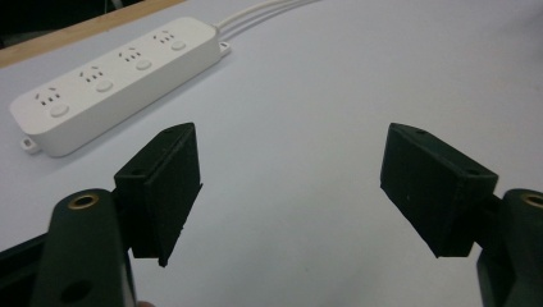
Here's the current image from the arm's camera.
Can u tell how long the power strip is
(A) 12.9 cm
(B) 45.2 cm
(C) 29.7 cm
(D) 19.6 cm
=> (D)
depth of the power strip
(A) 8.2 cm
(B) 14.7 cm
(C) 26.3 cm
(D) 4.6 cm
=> (C)
